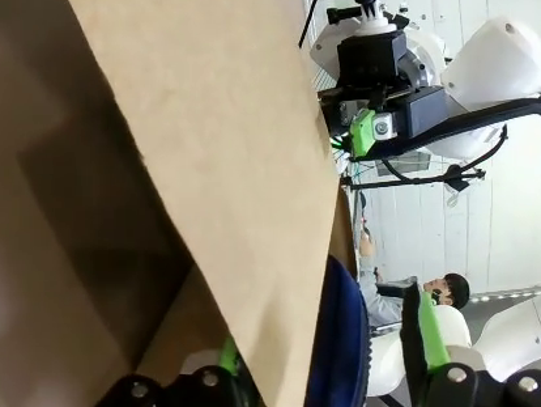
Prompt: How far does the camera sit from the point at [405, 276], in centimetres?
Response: 385.1

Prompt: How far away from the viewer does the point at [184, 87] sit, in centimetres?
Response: 13.8

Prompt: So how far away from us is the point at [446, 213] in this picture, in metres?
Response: 3.517

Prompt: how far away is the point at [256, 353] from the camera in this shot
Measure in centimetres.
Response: 14.4

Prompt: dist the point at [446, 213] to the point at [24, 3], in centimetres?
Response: 367.0

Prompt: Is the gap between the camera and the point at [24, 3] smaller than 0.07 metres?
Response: nope

